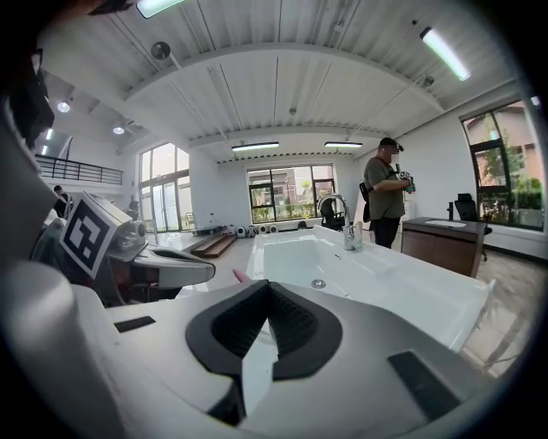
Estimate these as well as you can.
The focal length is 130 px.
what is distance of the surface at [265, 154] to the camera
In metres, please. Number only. 3.963
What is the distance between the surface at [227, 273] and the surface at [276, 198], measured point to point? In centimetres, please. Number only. 318.5
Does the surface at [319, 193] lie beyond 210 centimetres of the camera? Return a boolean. true
